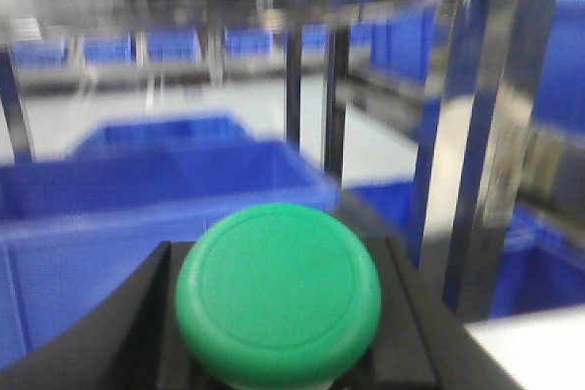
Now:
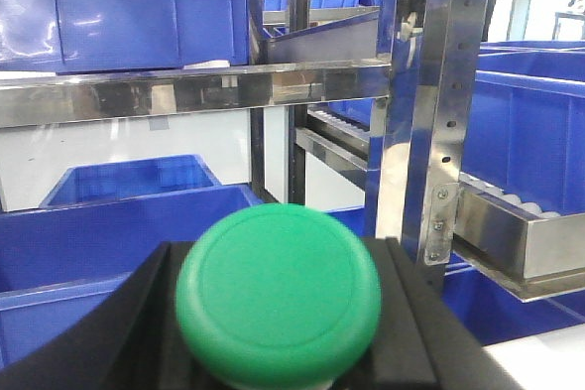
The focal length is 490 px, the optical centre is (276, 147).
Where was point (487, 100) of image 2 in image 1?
[561, 38]
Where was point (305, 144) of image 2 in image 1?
[346, 101]
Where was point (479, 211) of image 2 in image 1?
[551, 162]
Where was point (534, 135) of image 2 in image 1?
out of view
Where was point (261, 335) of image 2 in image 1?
moved
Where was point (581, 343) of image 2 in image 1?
out of view
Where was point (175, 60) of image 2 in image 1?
out of view
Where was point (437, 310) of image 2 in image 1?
on the gripper
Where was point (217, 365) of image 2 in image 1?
on the gripper
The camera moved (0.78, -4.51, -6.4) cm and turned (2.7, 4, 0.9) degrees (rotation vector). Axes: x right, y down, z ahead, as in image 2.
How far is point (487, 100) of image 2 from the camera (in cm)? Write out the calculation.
In image 1: (561, 38)
Lens distortion: small
With the camera's turn undone = (561, 38) rotated by (-2.7, -4, -0.9) degrees = (513, 62)
Parallax in y = 62 - 100 = -38 px
Pixels from centre = 62 - 147 = -85 px
Depth = (focal length * move down - pixels from centre * move ahead) / parallax = (490 * (-4.51) - (-85) * (-6.4)) / (-38) = (-2209.9 - 544) / (-38) = -2753.9 / (-38) = 72.5 cm
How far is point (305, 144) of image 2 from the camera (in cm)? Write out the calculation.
In image 1: (346, 101)
Lens distortion: small
With the camera's turn undone = (346, 101) rotated by (-2.7, -4, -0.9) degrees = (311, 124)
Parallax in y = 124 - 144 = -20 px
Pixels from centre = 124 - 147 = -23 px
Depth = (focal length * move down - pixels from centre * move ahead) / parallax = (490 * (-4.51) - (-23) * (-6.4)) / (-20) = (-2209.9 - 147.2) / (-20) = -2357.1 / (-20) = 117.9 cm
